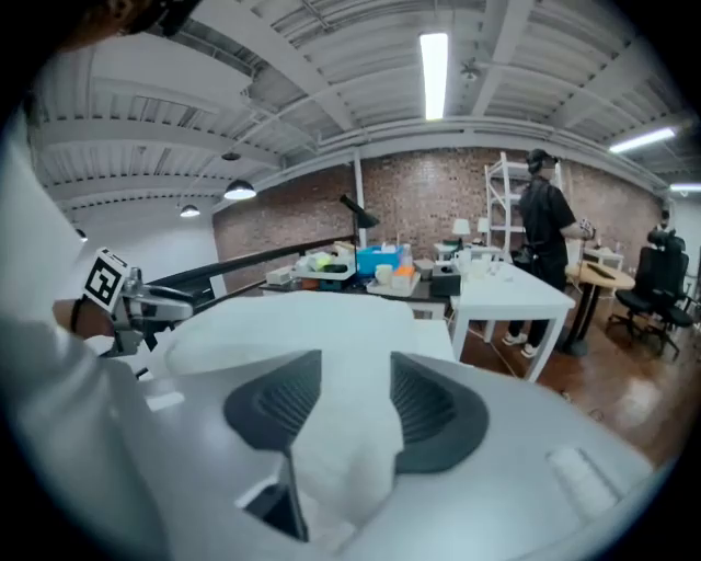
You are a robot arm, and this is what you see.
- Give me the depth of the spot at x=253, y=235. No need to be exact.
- Maybe 164 in.
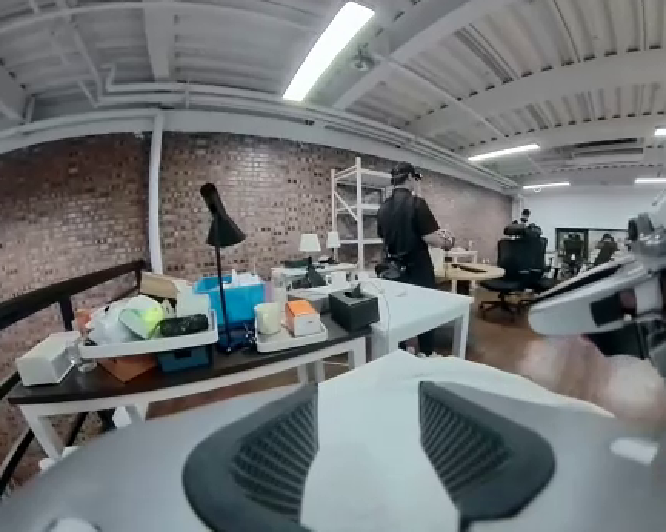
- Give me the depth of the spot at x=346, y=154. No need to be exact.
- Maybe 127 in.
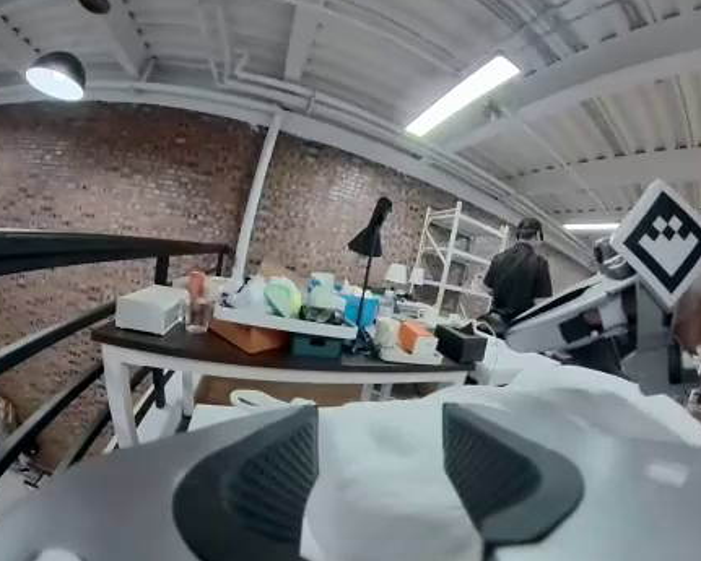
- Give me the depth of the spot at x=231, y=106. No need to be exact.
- Maybe 92 in.
